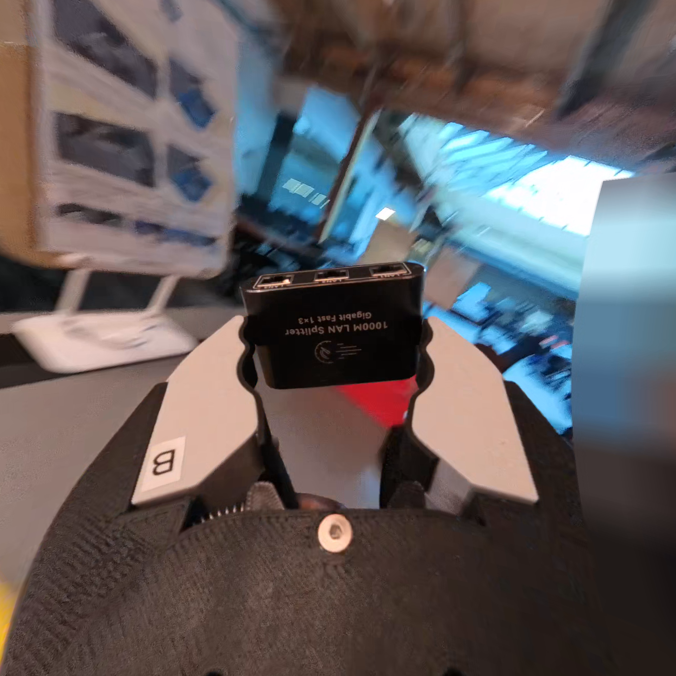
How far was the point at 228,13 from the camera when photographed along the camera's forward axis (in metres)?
3.603

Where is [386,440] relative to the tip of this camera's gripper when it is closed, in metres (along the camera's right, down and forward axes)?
(0.103, 0.226, 0.455)

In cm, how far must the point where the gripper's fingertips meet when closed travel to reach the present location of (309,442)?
41.2

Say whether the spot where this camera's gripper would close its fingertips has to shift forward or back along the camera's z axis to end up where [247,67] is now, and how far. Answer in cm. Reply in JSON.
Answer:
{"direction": "forward", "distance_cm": 426.9}

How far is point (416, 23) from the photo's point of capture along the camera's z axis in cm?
333.8

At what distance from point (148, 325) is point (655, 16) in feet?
13.600

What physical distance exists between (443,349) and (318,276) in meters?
0.058

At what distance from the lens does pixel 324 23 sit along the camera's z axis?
406.7 cm

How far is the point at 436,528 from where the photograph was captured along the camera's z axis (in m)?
0.050

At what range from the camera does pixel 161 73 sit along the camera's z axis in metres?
0.422

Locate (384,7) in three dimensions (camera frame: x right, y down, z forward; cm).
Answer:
(54.3, -387.7, 332.7)

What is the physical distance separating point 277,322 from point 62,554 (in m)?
0.086

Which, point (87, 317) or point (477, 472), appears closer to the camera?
point (477, 472)

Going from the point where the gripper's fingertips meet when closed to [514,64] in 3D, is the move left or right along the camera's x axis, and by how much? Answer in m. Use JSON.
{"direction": "right", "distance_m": 2.025}

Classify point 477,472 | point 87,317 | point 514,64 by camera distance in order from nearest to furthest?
point 477,472 < point 87,317 < point 514,64

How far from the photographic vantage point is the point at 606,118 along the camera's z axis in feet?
10.409

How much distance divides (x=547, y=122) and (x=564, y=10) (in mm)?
1116

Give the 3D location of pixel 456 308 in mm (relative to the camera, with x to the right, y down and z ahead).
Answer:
(1295, -318, 3100)

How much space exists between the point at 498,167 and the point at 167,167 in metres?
5.368

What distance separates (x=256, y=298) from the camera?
115 mm

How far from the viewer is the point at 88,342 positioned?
48.4 cm

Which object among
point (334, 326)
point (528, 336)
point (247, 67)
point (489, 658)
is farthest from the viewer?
point (247, 67)

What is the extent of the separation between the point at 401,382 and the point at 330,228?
4.825m

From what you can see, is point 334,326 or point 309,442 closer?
point 334,326

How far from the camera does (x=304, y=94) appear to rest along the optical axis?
483.6 centimetres

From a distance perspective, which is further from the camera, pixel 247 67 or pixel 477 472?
pixel 247 67

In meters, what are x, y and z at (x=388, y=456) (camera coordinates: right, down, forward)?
(0.096, 0.226, 0.542)
